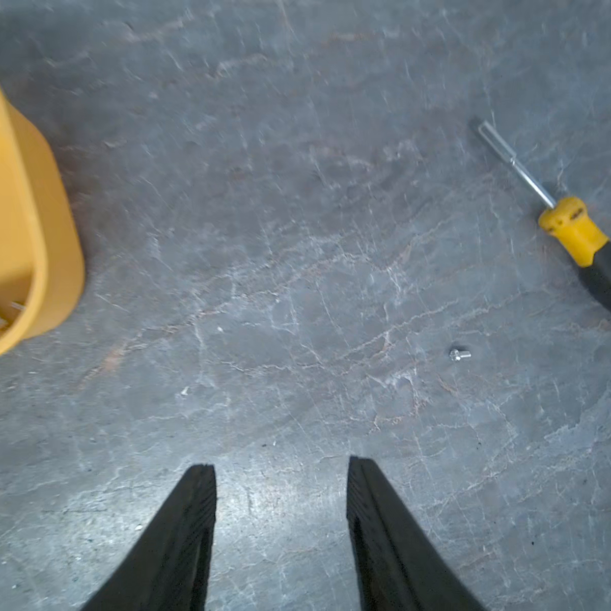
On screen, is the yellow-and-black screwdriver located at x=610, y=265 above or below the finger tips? above
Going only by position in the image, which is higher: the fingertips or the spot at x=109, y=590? the fingertips
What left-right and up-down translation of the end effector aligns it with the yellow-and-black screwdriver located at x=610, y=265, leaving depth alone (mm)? right 222 millimetres and up 1 millimetre
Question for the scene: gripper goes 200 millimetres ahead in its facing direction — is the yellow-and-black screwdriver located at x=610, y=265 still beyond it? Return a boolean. false
